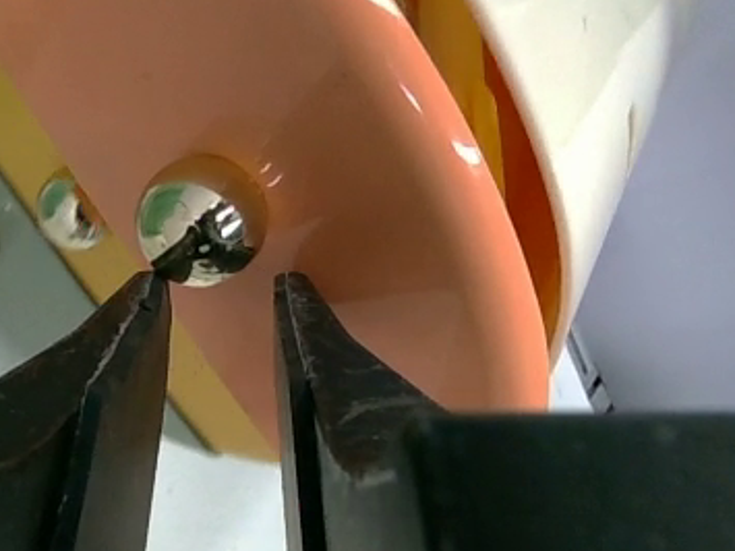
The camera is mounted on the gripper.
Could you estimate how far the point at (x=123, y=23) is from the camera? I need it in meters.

0.135 m.

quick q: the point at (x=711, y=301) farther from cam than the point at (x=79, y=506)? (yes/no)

Yes.

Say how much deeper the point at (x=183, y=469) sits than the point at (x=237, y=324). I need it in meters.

0.216 m.

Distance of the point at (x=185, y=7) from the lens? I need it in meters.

0.126 m.

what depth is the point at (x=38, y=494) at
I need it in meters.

0.064 m.

